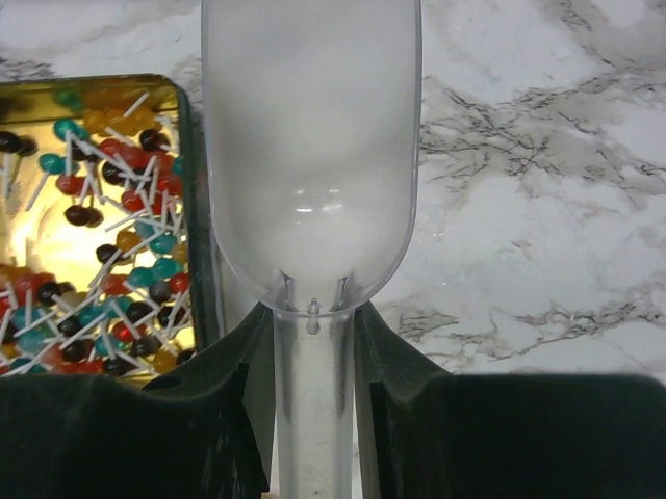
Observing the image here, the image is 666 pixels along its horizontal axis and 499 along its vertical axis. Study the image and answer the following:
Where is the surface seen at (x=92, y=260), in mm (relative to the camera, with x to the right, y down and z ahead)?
(-157, 5, 260)

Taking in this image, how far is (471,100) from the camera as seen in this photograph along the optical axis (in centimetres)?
27.5

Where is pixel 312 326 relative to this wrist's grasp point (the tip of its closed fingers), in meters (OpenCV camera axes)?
(-0.001, 0.002, -0.033)

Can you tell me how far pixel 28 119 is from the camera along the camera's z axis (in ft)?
0.834

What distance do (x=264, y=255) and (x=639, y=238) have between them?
281mm

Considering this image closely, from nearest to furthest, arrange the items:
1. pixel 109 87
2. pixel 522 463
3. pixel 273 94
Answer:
1. pixel 522 463
2. pixel 273 94
3. pixel 109 87

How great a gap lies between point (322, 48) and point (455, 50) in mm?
205

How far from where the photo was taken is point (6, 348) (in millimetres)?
246

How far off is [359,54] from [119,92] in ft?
0.606

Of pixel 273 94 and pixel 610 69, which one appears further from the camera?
pixel 610 69

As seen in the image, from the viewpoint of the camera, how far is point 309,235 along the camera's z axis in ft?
0.381

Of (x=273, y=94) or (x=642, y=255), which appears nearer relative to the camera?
(x=273, y=94)

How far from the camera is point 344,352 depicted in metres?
0.120

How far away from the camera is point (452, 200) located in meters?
0.273

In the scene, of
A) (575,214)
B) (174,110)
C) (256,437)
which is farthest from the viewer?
(575,214)

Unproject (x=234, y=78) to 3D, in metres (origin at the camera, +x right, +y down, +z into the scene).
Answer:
(-0.027, -0.046, 0.107)

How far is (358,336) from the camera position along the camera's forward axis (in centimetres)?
10.7

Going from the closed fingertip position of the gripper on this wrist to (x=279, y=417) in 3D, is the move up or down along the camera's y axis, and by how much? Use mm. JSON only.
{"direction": "down", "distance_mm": 29}

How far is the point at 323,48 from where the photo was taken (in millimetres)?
109

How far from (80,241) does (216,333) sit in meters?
0.108

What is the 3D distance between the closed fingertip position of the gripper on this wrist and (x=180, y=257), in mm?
138

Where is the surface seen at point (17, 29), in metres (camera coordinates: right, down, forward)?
(-0.208, -0.146, 0.264)

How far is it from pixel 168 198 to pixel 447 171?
0.592ft

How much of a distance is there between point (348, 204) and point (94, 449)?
9.0 cm

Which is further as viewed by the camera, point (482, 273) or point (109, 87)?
point (482, 273)

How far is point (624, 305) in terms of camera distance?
27.6 cm

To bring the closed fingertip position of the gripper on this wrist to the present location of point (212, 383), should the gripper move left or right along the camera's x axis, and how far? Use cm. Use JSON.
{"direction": "left", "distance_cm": 1.7}
